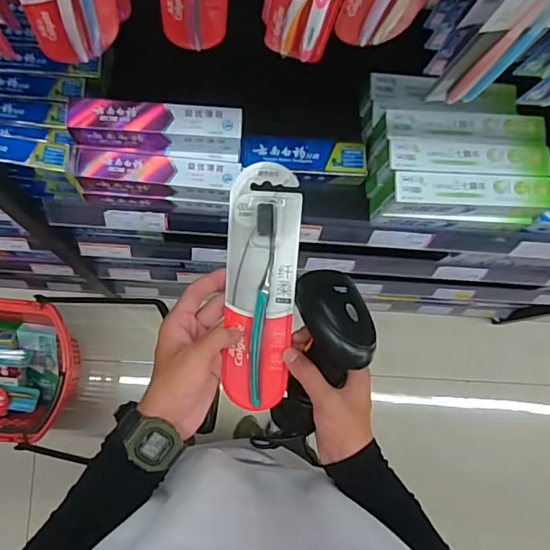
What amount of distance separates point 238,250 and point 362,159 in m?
0.382

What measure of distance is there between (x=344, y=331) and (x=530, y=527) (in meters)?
1.526

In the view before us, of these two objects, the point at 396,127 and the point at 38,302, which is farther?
the point at 38,302

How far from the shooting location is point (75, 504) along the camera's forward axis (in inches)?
15.32

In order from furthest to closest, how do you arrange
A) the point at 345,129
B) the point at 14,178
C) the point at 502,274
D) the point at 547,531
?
the point at 547,531
the point at 502,274
the point at 345,129
the point at 14,178

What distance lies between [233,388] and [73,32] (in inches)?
14.46

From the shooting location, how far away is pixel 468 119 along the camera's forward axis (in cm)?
72.7

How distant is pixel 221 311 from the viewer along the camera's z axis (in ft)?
1.500

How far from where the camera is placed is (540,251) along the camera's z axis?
84.3 centimetres

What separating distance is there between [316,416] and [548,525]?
150.7cm

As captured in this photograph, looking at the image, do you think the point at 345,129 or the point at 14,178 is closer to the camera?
the point at 14,178

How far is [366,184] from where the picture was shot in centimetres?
79.6

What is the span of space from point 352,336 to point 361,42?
329 millimetres

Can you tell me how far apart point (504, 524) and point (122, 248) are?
4.781 feet

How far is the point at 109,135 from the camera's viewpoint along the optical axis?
2.063ft

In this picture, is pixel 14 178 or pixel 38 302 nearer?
pixel 14 178

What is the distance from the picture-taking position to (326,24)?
0.494 m

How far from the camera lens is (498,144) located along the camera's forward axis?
729 mm

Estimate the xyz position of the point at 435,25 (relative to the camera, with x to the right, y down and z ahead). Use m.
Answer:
(0.168, -0.266, 0.577)

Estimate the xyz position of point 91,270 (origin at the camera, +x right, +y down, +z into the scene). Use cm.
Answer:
(-41.9, -0.6, 108.5)

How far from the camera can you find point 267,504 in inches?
16.57

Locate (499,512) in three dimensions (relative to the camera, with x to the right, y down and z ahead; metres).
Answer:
(0.695, 0.757, 1.584)

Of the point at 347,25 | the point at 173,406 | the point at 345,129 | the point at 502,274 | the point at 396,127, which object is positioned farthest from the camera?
the point at 502,274
